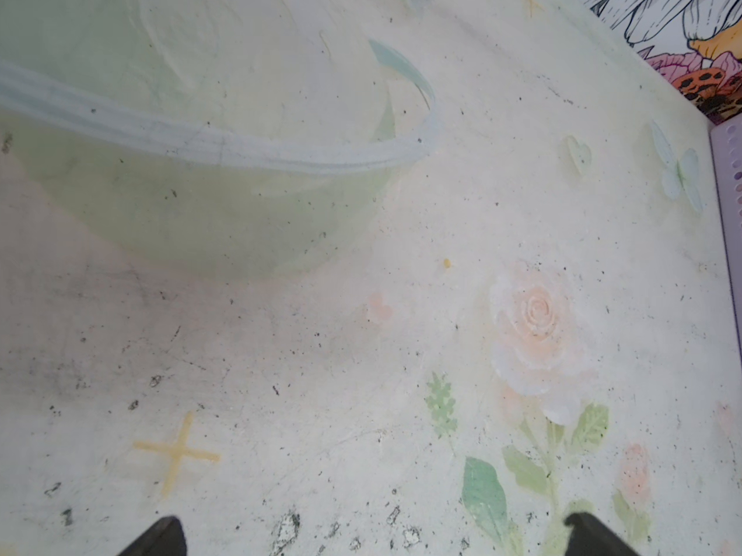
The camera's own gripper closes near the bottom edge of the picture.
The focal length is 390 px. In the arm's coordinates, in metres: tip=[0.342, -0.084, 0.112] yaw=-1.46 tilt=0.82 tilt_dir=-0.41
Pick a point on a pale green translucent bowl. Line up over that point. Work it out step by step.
Pale green translucent bowl: pixel (196, 211)
Going straight down, the gripper lands at: (270, 482)
Offset right in the picture ≈ -0.042 m
Offset up in the picture ≈ 0.115 m
Picture right, in the arm's axes = (cos(yaw), sin(yaw)) = (cos(-1.46), sin(-1.46)) = (0.111, -0.994)
Picture up, in the arm's axes = (-sin(yaw), cos(yaw)) = (0.994, 0.111)
Move = offset right × picture right + offset up × picture up = -0.042 × (0.111, -0.994) + 0.115 × (0.994, 0.111) = (0.110, 0.055) m
New position = tip + move = (0.342, -0.084) + (0.110, 0.055) = (0.452, -0.029) m
Distance to move = √(0.110² + 0.055²) = 0.123 m
Lined up to begin with (within 0.02 m)? 0.123 ≥ 0.02, so no
